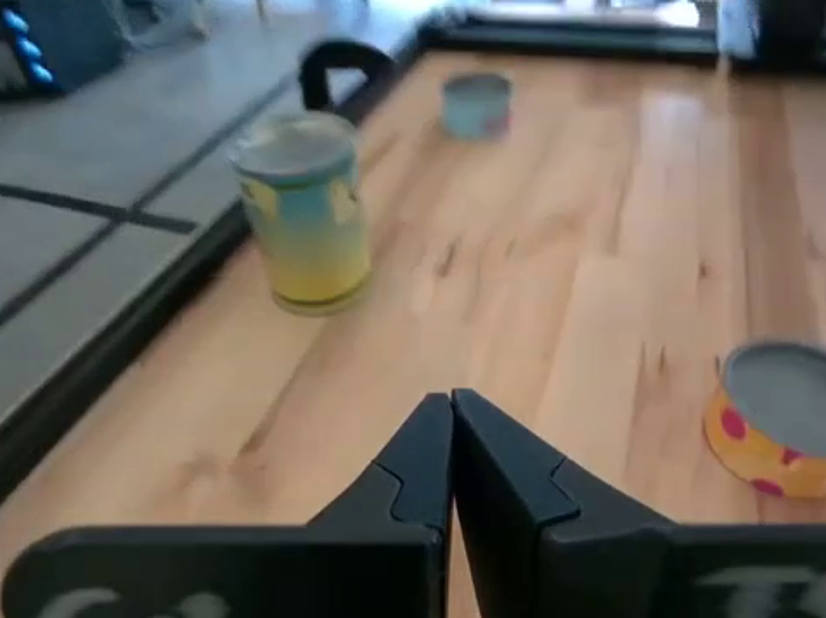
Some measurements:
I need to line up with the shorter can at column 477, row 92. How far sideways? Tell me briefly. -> Approximately 5.9cm to the right.
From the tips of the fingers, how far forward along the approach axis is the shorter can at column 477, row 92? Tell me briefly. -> 43.0cm more.
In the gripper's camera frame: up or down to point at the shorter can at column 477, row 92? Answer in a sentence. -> Shift up, then it points at the shorter can at column 477, row 92.
